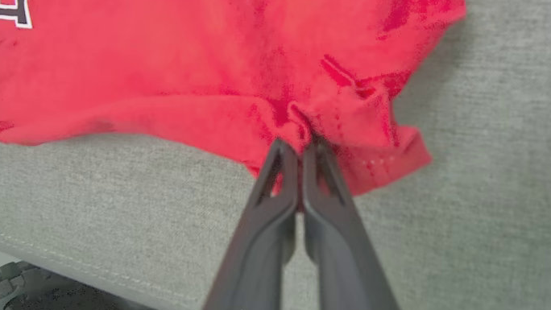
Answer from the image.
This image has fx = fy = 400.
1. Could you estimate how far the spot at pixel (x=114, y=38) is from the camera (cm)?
Approximately 19.0 cm.
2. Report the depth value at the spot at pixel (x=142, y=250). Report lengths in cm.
The spot at pixel (x=142, y=250) sits about 19.7 cm away.
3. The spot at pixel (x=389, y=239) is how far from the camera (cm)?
Depth: 14.7 cm.
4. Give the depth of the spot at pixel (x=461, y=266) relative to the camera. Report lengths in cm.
About 13.7 cm.
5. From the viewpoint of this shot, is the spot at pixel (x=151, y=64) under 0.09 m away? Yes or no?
No.
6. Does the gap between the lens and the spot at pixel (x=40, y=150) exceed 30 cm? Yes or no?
No.
